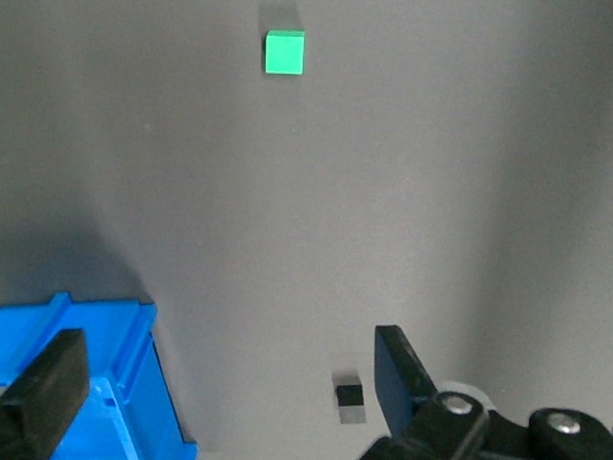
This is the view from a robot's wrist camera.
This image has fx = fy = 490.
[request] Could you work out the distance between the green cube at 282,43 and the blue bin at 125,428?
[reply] They're about 44.4cm apart.
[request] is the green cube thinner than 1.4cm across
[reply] No
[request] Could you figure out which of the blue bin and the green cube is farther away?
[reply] The farther one is the blue bin.
